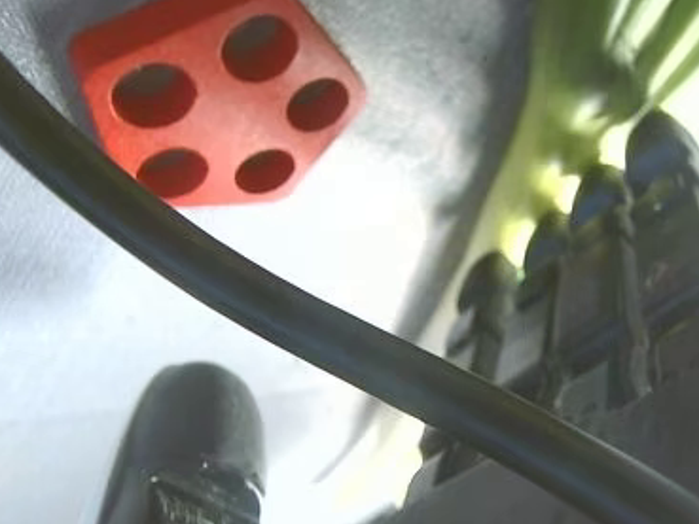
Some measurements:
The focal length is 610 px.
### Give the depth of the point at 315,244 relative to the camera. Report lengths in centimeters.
18.1 centimeters from the camera.

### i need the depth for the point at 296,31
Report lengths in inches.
The camera is 4.5 inches from the point at 296,31.

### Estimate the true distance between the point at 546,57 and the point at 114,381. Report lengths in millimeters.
Approximately 149 millimeters.

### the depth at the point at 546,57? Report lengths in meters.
Looks like 0.135 meters.

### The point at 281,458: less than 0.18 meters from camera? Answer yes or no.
No

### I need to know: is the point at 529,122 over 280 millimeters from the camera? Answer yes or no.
No

